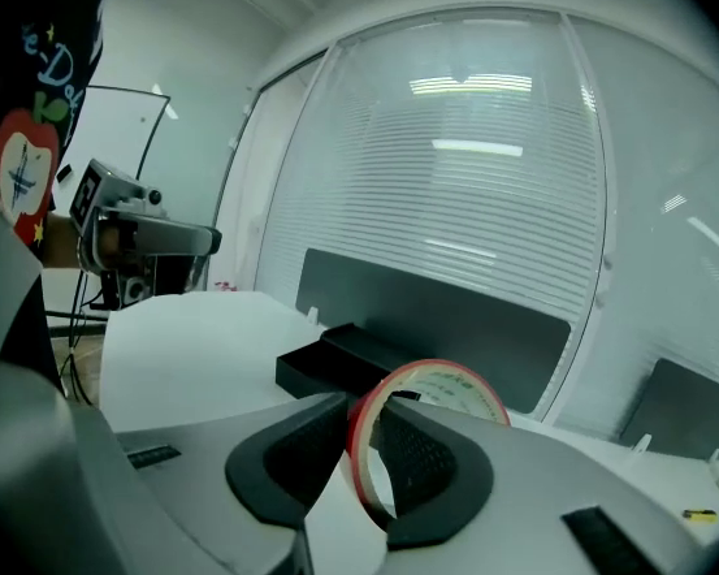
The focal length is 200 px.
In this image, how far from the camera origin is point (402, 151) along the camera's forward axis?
563 millimetres

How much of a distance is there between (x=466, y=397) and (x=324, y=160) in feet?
2.952

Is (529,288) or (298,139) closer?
(529,288)

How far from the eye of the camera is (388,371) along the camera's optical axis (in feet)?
1.141

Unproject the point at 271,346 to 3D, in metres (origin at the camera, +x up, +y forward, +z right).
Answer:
(-0.145, 0.453, -0.220)

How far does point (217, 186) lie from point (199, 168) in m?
0.210

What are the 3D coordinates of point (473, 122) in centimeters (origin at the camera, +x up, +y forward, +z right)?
(49.8, 43.8, 33.7)

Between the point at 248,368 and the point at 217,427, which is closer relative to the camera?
the point at 217,427

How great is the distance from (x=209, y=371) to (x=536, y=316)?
0.668 m

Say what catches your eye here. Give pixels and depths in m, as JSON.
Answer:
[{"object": "tape roll", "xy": [459, 388], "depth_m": 0.108}, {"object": "black box", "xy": [339, 355], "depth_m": 0.398}]

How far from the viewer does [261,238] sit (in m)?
0.917

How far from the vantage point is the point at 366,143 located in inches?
25.12

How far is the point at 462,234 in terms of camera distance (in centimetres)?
47.1

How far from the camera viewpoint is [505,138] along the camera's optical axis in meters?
0.394

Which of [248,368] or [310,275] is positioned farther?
[310,275]

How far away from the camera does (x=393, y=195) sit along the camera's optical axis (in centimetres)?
58.0

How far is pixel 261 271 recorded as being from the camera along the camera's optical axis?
3.020 ft

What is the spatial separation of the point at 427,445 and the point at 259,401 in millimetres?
311
